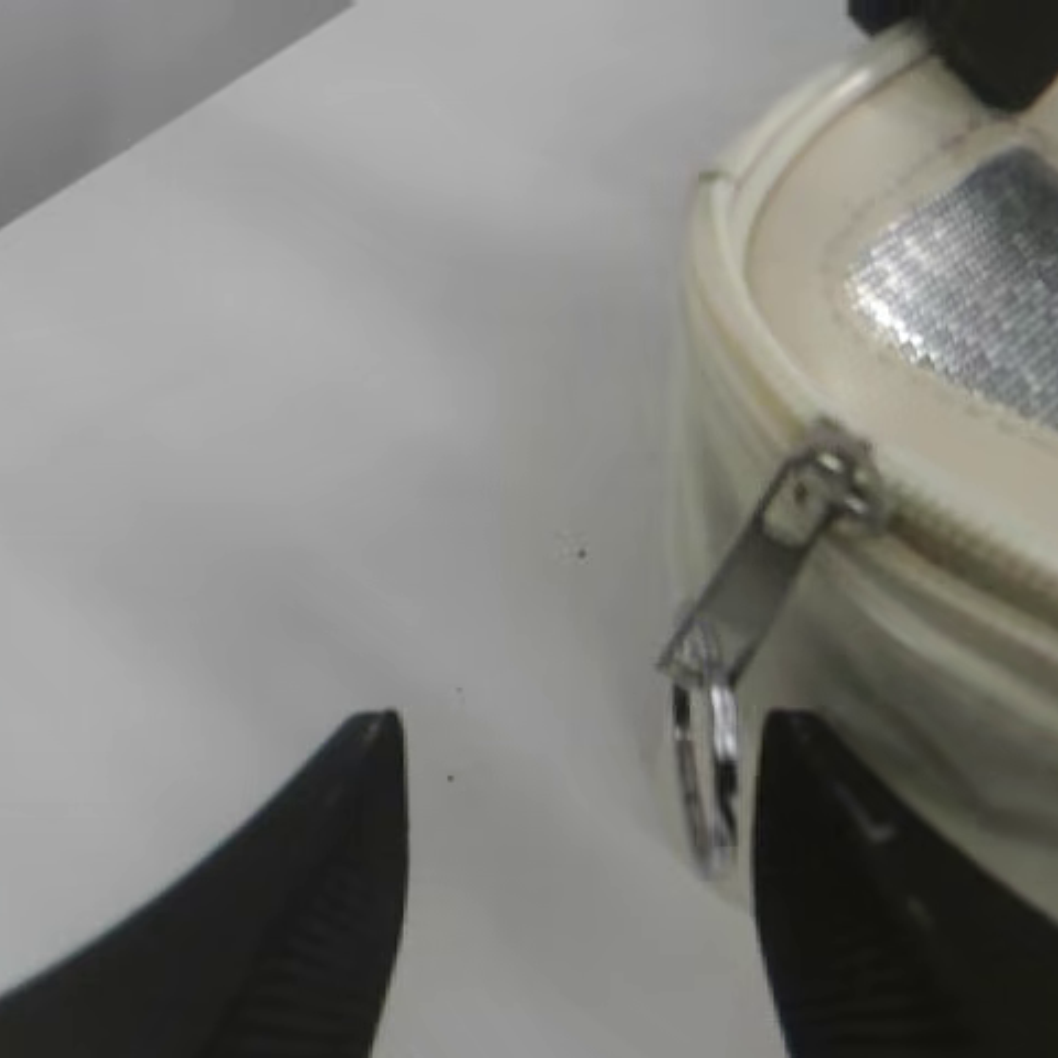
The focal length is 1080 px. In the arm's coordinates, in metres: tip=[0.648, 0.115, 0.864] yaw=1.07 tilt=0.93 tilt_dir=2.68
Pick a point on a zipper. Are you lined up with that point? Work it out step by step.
Zipper: pixel (1050, 591)
Where the gripper would land, going straight down: (595, 944)
Gap right in the image ~ 0.040 m
Gap up in the image ~ 0.004 m
Image right, in the arm's axes = (cos(yaw), sin(yaw)) = (cos(1.07), sin(1.07)) = (0.480, 0.877)
Image up, in the arm's axes = (-sin(yaw), cos(yaw)) = (-0.877, 0.480)
Move = gap right * image right + gap up * image up = 0.040 * (0.480, 0.877) + 0.004 * (-0.877, 0.480) = (0.016, 0.037) m
Goal = tip + move = (0.648, 0.115) + (0.016, 0.037) = (0.664, 0.152) m
Distance to move = sqrt(0.016**2 + 0.037**2) = 0.040 m
Lined up (within 0.02 m)? 0.040 >= 0.02, so no
